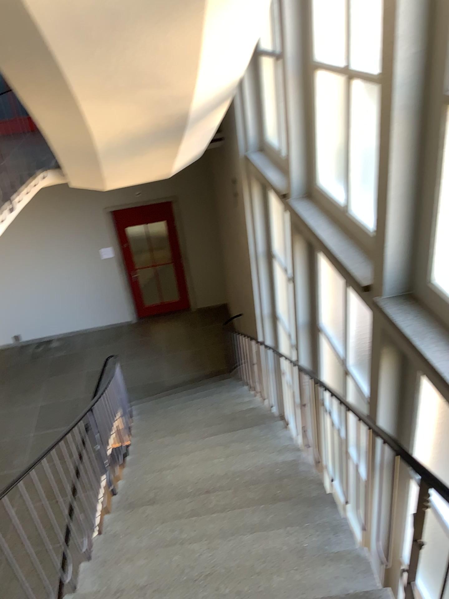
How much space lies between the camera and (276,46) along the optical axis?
3652 mm

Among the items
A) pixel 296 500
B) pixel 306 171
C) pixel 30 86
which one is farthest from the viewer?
pixel 306 171

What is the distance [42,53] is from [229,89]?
5.06 feet

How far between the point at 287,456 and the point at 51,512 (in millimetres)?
2152

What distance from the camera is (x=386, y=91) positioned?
2115mm

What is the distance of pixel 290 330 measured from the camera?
476 centimetres

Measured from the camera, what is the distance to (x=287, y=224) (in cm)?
435

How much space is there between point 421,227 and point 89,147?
2.94 metres

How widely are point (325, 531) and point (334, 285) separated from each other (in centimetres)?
186

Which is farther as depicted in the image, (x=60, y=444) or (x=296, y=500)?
(x=296, y=500)

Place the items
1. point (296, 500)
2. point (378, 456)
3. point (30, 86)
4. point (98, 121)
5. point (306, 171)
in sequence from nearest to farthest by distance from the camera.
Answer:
1. point (378, 456)
2. point (30, 86)
3. point (296, 500)
4. point (98, 121)
5. point (306, 171)

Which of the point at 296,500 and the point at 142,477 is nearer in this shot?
the point at 296,500

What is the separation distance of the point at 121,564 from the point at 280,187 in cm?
317

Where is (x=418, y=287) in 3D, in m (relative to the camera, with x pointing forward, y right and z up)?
(2.34, 0.92, 0.02)

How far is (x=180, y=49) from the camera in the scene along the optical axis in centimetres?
274

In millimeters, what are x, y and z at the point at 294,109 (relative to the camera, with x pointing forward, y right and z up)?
(3758, 540, 1386)

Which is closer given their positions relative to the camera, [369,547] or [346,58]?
[369,547]

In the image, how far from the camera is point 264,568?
2623 millimetres

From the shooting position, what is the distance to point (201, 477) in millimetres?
3955

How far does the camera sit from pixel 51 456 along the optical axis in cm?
271

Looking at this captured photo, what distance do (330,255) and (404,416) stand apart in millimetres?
1082

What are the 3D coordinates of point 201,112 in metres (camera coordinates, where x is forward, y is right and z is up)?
(3.99, -0.18, 1.45)

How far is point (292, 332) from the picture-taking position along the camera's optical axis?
471 centimetres
